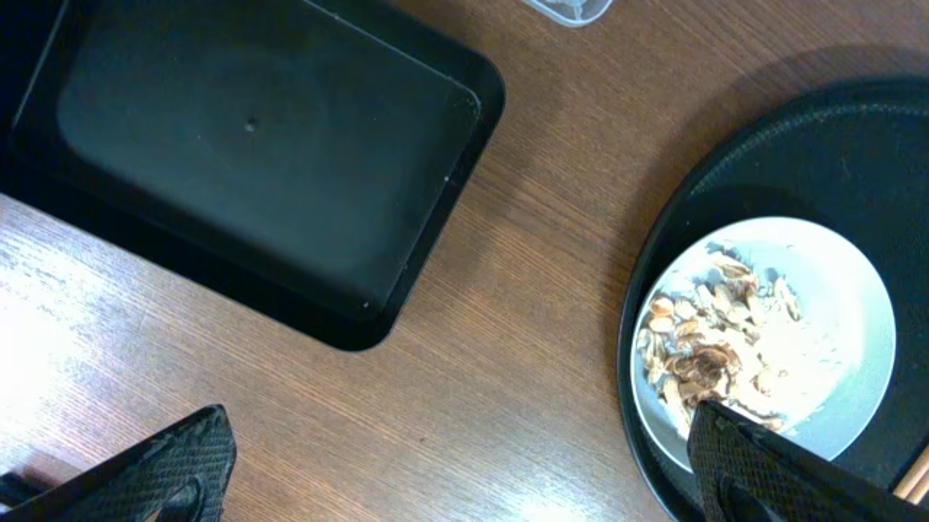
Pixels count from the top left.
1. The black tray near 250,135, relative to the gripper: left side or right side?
left
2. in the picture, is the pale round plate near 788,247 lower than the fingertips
no
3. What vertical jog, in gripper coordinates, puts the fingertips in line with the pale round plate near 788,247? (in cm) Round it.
down: 6 cm
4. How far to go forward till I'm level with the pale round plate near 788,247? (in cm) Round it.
22 cm
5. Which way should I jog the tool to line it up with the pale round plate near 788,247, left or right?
right
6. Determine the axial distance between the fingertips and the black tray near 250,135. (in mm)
226 mm
